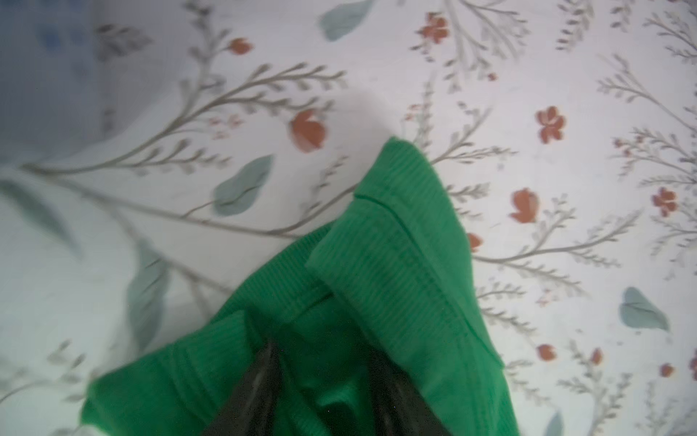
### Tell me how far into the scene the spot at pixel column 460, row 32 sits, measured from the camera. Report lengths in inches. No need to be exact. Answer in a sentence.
The spot at pixel column 460, row 32 appears at a camera distance of 4 in.

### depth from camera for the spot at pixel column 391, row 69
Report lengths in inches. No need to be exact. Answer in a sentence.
Along the camera's viewing axis, the spot at pixel column 391, row 69 is 4 in out.

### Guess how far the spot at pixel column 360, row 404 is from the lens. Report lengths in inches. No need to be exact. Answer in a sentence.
In this image, the depth of the spot at pixel column 360, row 404 is roughly 4 in.

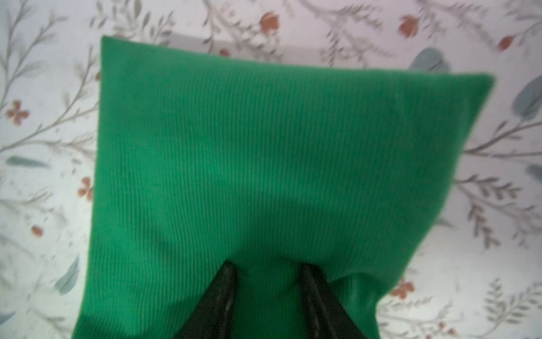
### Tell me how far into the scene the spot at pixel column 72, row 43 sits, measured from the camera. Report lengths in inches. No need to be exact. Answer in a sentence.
The spot at pixel column 72, row 43 appears at a camera distance of 5 in.

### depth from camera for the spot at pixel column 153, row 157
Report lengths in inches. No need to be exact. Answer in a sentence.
Along the camera's viewing axis, the spot at pixel column 153, row 157 is 3 in out.

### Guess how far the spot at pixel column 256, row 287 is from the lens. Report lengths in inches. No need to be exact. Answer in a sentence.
In this image, the depth of the spot at pixel column 256, row 287 is roughly 3 in.

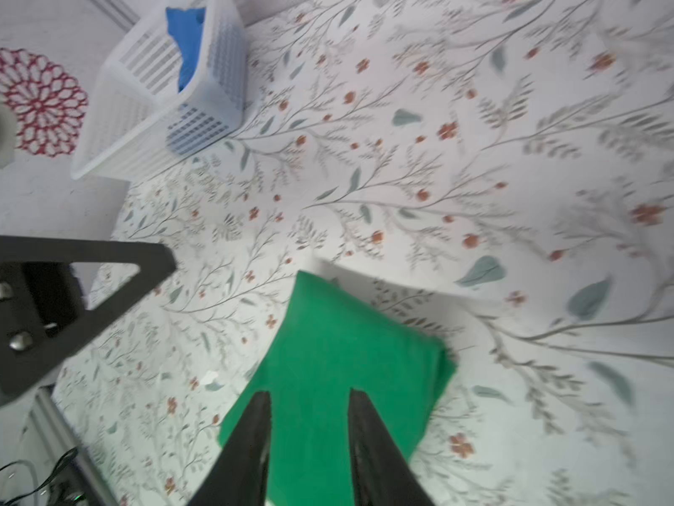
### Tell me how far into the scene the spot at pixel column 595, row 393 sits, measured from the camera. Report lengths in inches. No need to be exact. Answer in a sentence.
The spot at pixel column 595, row 393 appears at a camera distance of 7 in.

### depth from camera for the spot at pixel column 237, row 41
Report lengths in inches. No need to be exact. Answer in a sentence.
Along the camera's viewing axis, the spot at pixel column 237, row 41 is 16 in out.

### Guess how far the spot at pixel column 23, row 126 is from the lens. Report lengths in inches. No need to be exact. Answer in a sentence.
In this image, the depth of the spot at pixel column 23, row 126 is roughly 18 in.

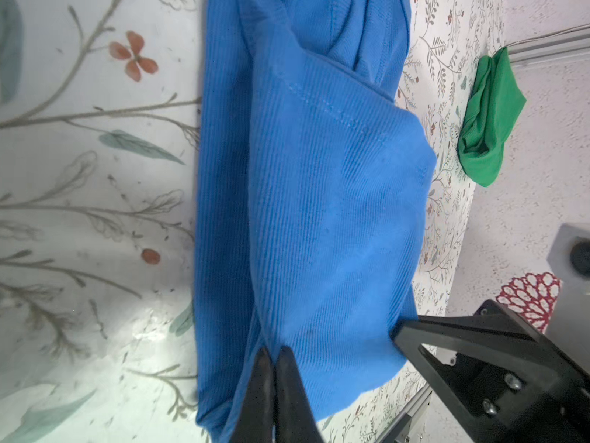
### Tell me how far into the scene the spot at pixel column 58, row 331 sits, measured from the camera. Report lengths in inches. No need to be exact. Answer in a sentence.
The spot at pixel column 58, row 331 appears at a camera distance of 3 in.

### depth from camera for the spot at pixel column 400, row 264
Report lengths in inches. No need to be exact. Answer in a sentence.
Along the camera's viewing axis, the spot at pixel column 400, row 264 is 6 in out.

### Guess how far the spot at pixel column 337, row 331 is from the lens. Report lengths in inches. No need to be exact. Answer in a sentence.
In this image, the depth of the spot at pixel column 337, row 331 is roughly 5 in.

